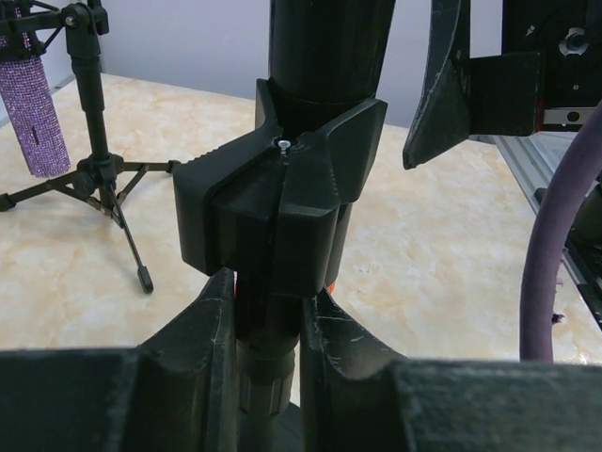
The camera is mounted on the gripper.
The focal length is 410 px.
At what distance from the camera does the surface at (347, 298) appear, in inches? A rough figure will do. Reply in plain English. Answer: 15 in, roughly.
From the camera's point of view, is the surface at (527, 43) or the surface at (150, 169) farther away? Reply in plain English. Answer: The surface at (150, 169), by depth.
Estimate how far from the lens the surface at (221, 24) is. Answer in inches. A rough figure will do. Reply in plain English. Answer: Somewhere near 27 in.
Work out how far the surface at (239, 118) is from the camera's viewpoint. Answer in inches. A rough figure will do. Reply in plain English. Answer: About 25 in.
